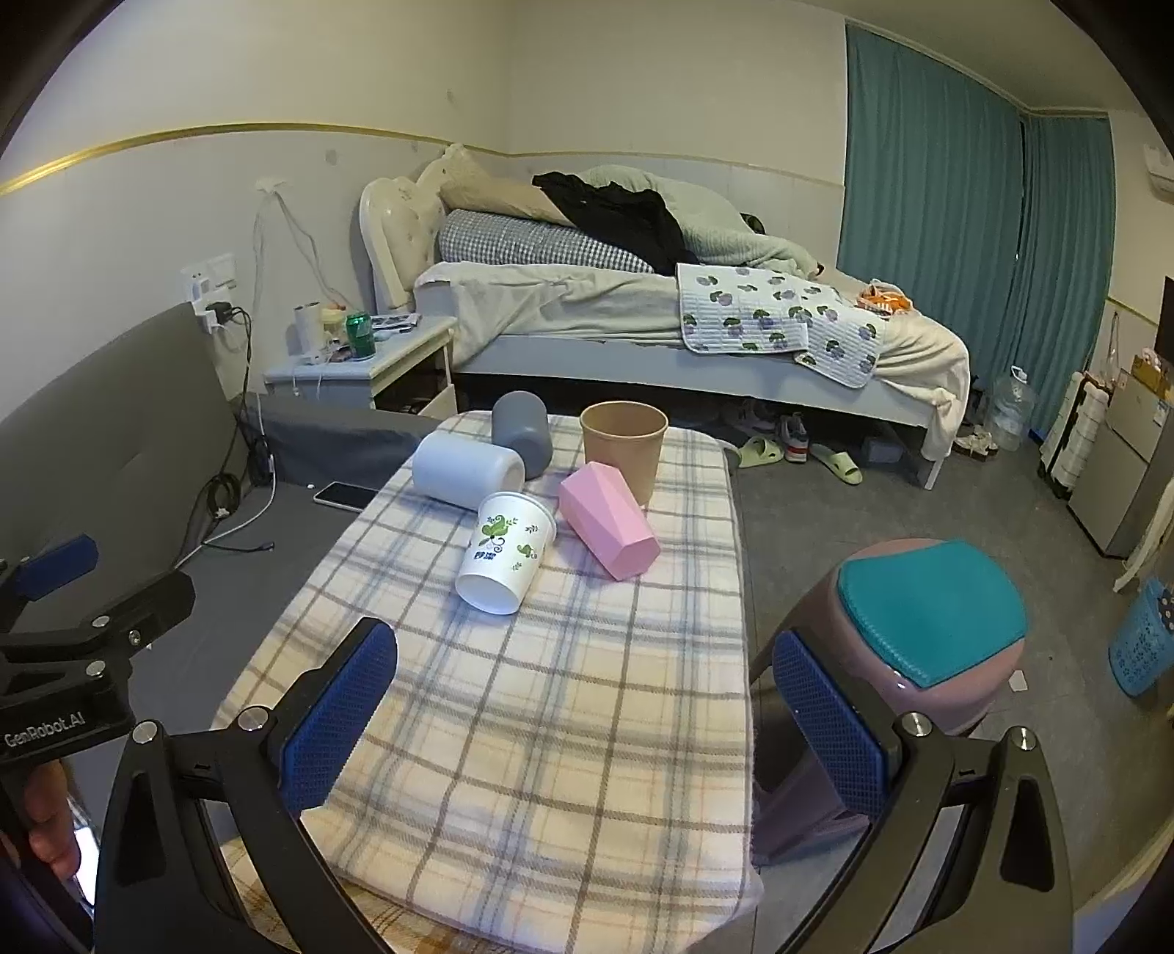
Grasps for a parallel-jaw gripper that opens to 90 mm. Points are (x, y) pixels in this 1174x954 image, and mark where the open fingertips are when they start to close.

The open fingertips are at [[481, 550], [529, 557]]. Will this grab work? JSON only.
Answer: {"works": false, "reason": "too_narrow"}

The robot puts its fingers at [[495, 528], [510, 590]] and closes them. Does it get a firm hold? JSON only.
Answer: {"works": false, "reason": "too_narrow"}

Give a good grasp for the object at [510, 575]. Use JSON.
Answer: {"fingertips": [[462, 547], [550, 560]]}

